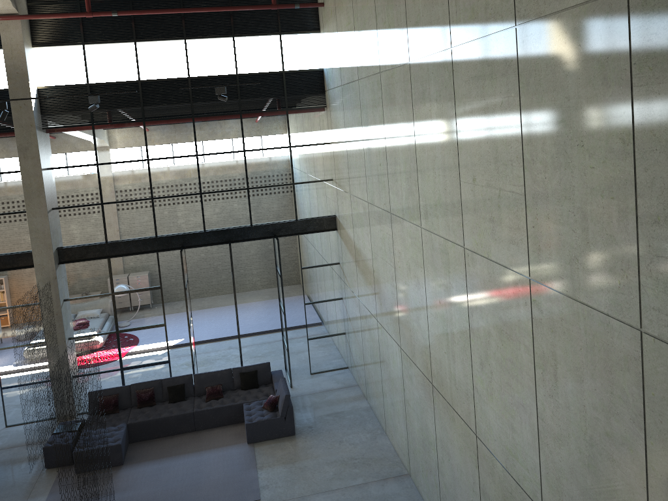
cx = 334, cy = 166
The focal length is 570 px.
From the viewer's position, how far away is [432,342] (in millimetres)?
8018

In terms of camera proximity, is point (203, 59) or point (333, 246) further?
point (333, 246)

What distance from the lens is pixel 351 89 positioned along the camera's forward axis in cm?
1115

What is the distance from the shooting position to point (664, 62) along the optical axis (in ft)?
11.4

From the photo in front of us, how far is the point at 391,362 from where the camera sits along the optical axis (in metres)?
10.2

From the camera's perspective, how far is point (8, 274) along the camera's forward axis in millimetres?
12474

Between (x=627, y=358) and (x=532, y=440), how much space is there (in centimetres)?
193

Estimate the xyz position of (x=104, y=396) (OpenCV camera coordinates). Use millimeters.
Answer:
(-4830, 4833, 12058)

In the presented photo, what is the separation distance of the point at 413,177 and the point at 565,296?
3.58 m

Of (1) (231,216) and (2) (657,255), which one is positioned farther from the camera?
(1) (231,216)

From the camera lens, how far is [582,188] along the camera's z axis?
172 inches

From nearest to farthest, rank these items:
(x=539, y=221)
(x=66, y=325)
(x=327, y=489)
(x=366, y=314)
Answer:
(x=539, y=221), (x=327, y=489), (x=366, y=314), (x=66, y=325)

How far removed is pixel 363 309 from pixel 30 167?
7599 millimetres

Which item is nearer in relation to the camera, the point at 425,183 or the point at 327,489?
the point at 425,183

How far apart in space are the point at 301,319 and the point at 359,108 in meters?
9.24

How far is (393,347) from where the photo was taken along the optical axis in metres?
10.0

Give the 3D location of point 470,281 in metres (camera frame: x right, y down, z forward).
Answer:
(1.56, 1.31, 6.57)

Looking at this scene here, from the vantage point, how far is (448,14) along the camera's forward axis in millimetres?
6430

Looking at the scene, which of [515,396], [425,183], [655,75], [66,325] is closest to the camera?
[655,75]

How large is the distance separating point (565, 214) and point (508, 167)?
3.07 feet

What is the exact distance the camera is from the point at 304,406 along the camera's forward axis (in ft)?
40.9

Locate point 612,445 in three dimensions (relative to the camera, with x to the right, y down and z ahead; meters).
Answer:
(2.10, 2.10, 4.32)

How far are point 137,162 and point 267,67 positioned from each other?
12.0 ft
